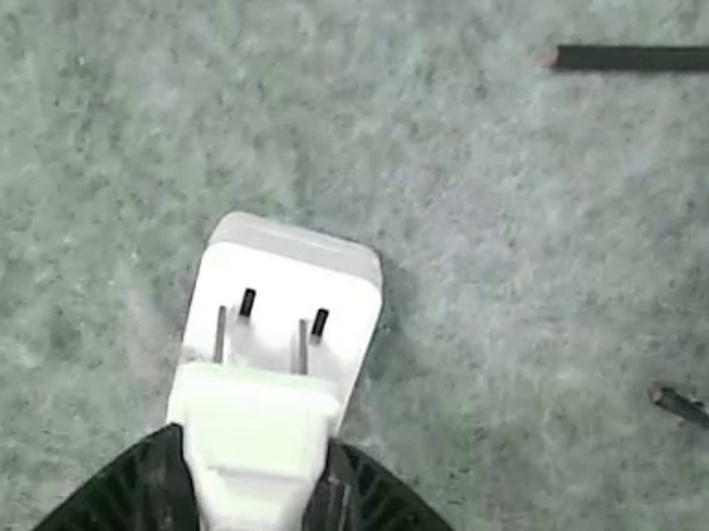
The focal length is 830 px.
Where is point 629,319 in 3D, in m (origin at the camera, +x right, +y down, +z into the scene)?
(0.050, 0.010, 0.157)

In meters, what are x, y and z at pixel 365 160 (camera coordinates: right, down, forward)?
(0.002, -0.018, 0.146)

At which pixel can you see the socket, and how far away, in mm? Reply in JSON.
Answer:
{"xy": [294, 266], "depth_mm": 134}

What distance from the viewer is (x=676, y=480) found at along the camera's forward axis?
170 mm

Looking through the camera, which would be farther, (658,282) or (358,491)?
(658,282)

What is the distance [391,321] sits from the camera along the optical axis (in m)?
0.158

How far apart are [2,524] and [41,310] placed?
0.056 meters

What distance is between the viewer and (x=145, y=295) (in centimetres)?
15.6

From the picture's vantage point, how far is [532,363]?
0.527 ft

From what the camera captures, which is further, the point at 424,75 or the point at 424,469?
the point at 424,469

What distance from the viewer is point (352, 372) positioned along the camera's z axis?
0.460ft

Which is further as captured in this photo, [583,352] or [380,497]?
[583,352]

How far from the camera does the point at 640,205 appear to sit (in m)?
0.149

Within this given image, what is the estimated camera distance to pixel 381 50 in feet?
0.456

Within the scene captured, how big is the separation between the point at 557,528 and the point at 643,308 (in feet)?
0.170

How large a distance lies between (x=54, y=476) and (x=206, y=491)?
0.073 meters

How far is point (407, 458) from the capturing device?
16.9 centimetres

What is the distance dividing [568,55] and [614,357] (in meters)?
0.057
